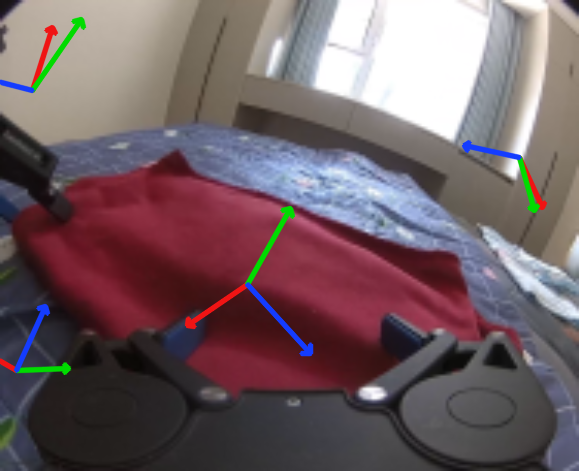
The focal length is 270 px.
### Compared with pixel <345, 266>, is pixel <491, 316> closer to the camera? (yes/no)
no

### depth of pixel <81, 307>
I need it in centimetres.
12.4 cm

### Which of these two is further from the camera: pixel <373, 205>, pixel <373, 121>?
pixel <373, 121>

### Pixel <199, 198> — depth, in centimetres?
27.3 cm

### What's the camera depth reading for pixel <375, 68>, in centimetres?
173.4 cm

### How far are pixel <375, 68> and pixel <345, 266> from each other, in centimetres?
219.1 cm

